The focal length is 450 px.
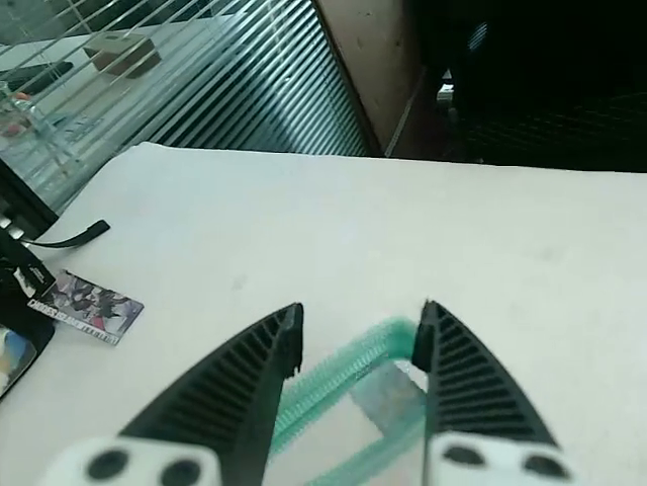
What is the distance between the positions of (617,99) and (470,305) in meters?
0.409

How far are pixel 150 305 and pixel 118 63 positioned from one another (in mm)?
518

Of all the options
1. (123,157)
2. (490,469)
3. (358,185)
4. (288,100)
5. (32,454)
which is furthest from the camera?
(288,100)

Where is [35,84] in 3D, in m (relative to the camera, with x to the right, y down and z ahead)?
(-0.452, -0.241, 0.691)

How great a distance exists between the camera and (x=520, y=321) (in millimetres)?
350

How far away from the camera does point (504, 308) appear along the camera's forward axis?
361mm

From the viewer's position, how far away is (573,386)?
0.308 m

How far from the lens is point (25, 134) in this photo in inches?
26.81

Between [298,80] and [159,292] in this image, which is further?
[298,80]

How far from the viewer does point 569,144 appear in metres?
0.670

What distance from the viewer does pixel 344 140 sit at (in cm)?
132.6

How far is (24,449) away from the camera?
407 millimetres

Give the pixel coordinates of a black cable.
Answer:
(92, 233)

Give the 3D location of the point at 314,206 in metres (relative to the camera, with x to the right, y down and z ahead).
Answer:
(-0.021, -0.042, 0.516)

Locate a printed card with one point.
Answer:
(86, 305)

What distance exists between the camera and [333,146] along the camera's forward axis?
1288 millimetres

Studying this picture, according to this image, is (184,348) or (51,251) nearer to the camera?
(184,348)

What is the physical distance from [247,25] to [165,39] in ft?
0.718

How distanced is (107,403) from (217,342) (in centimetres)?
11.1
